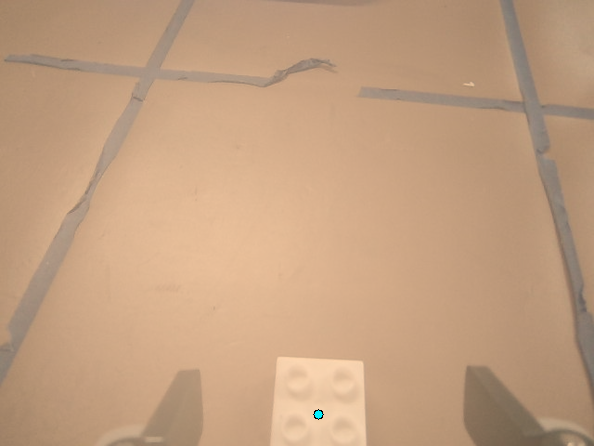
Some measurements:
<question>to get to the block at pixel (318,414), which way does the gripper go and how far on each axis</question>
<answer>Go 5 mm to the left, 4 mm down and 17 mm back.</answer>
